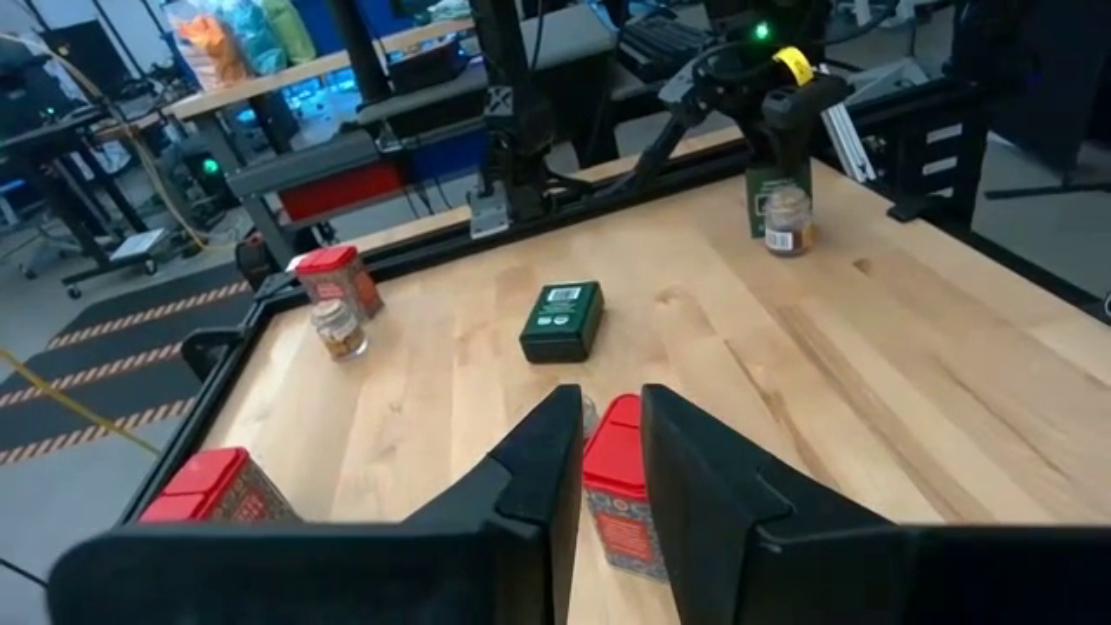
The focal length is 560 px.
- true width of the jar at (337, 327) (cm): 4.1
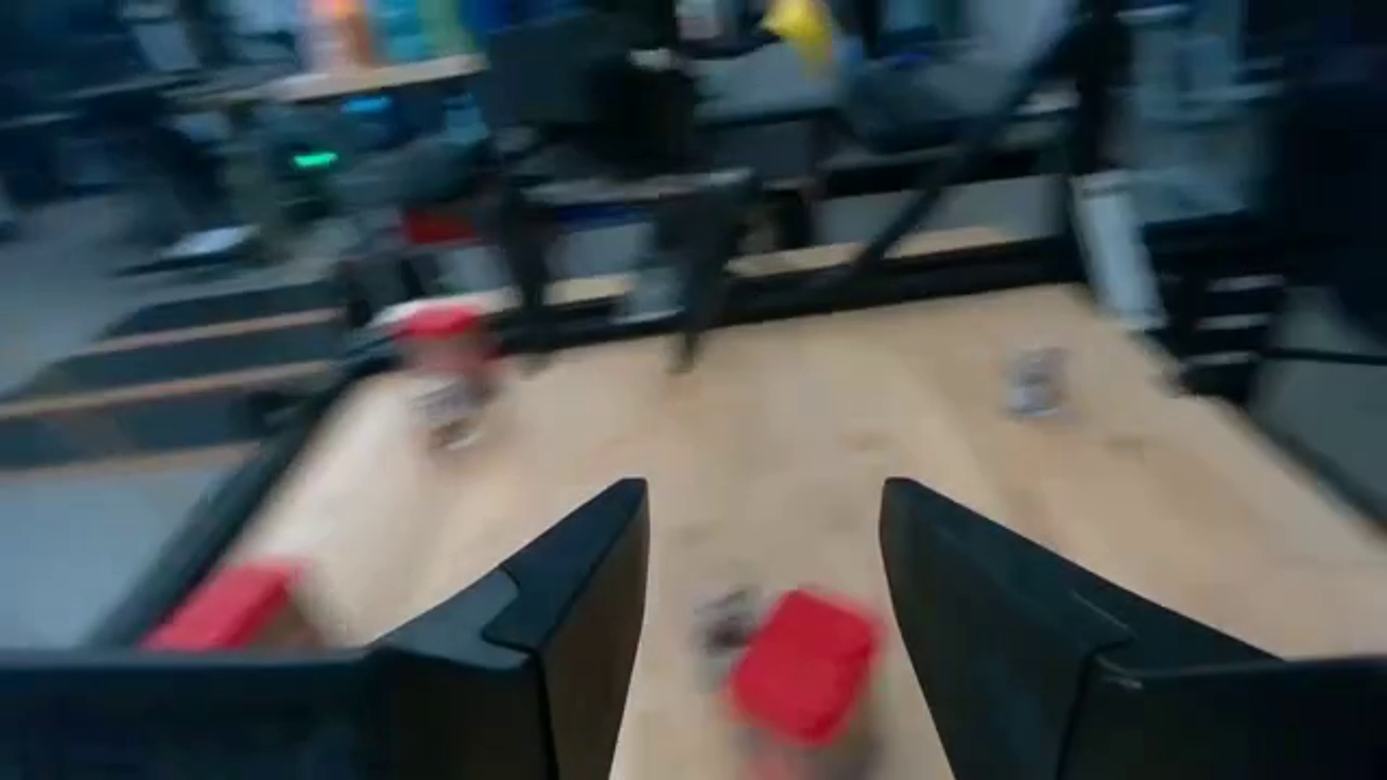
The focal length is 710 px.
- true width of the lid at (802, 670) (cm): 4.7
